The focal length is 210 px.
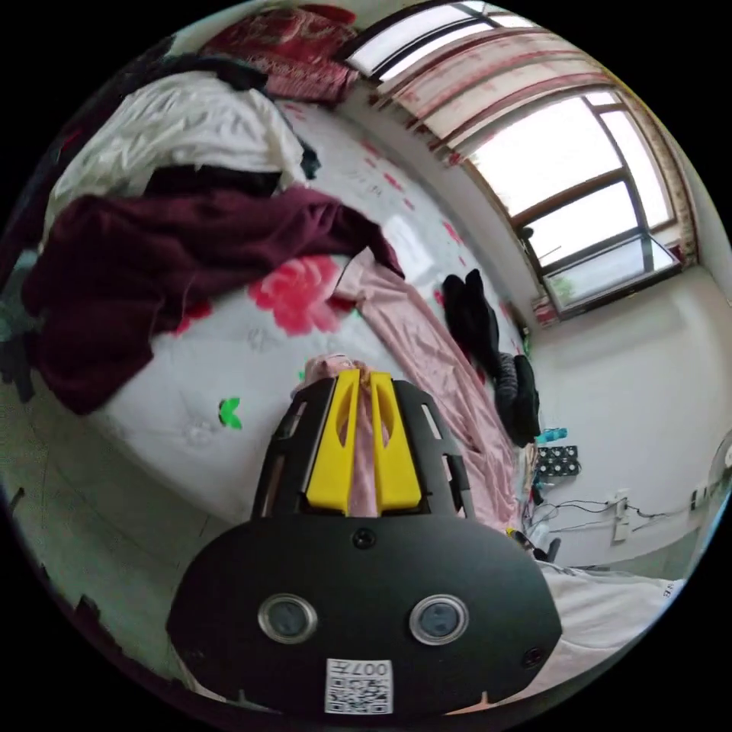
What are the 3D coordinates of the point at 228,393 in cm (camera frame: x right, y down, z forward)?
(-17.0, 2.6, 22.7)

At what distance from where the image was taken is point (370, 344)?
0.41m

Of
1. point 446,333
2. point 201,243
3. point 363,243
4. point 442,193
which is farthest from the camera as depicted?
point 442,193

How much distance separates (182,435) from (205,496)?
0.237 feet

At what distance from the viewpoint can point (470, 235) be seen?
1.43m

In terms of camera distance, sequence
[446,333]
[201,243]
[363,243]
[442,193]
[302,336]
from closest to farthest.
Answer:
1. [201,243]
2. [302,336]
3. [363,243]
4. [446,333]
5. [442,193]

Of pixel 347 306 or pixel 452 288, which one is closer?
pixel 347 306

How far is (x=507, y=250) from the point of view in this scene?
1.40 m

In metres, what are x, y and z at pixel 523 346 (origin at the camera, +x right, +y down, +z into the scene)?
(1.461, -0.243, 1.706)

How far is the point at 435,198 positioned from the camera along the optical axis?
4.214 ft

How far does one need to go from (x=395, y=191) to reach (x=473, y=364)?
2.957ft

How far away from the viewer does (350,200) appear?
53.9 cm

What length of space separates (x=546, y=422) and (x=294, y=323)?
1.87m

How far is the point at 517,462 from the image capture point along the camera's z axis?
845 mm

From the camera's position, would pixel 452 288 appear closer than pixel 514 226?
Yes

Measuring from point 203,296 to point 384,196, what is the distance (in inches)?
34.13

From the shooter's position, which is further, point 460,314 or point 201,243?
point 460,314

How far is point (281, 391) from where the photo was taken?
27.3cm

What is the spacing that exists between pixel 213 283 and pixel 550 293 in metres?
2.33

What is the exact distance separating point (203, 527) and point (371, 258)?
571 millimetres

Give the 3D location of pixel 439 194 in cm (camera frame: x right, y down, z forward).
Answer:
(55.2, -137.7, 127.3)

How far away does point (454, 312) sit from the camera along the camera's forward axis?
67.4 cm

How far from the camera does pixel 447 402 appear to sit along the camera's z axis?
523mm
